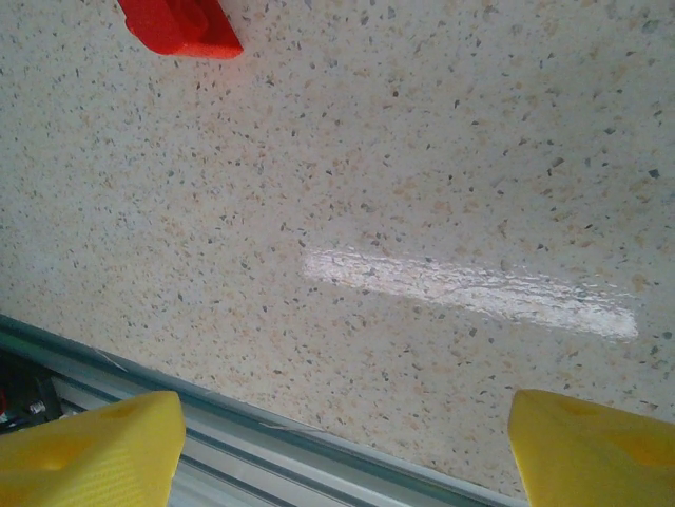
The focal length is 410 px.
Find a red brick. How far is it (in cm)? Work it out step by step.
Location: (178, 26)
Endpoints: (129, 29), (233, 29)
Span in pixels = 233 - 129 = 104 px
True span ≈ 3.9 cm
Depth = focal length * true span / span in pixels = 410 * 3.9 / 104 = 15.4 cm
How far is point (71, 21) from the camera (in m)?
0.208
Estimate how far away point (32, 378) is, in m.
0.362
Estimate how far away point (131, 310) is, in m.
0.269
